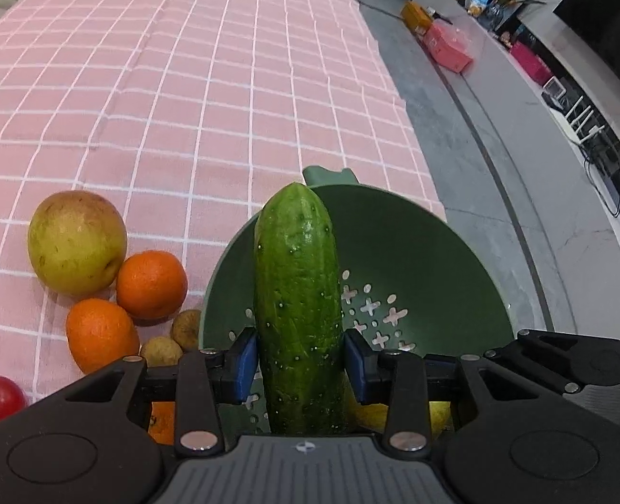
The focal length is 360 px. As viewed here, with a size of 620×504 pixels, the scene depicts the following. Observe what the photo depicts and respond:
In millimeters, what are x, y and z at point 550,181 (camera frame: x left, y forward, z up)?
(-1003, 1215, 293)

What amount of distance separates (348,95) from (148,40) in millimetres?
249

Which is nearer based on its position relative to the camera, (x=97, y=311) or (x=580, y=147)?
(x=97, y=311)

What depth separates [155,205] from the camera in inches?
9.44

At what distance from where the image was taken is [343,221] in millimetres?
216

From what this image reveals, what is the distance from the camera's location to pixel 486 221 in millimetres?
1092

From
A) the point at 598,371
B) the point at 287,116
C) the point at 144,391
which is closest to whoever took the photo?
the point at 144,391

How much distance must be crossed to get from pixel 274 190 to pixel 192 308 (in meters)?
0.120

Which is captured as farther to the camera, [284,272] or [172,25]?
[172,25]

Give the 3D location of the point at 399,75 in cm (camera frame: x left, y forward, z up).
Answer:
(-39.5, 138.3, 77.0)

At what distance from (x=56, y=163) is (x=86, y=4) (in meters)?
0.307

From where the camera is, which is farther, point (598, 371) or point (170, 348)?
point (170, 348)

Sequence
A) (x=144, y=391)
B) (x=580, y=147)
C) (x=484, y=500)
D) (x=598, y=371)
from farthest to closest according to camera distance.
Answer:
(x=580, y=147)
(x=598, y=371)
(x=144, y=391)
(x=484, y=500)

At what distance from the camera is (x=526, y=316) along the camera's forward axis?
96.2cm

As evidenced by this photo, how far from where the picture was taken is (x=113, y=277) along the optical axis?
177 mm

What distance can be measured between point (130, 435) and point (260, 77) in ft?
1.226

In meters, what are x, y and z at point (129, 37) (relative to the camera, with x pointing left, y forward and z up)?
(0.207, 0.315, 0.246)

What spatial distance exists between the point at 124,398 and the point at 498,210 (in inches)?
52.17

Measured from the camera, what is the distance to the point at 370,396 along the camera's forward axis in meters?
0.102

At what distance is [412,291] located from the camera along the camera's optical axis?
239 millimetres

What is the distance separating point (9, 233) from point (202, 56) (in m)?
0.272

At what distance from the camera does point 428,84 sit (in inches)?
57.18

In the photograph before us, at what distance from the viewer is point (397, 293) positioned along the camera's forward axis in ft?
0.789
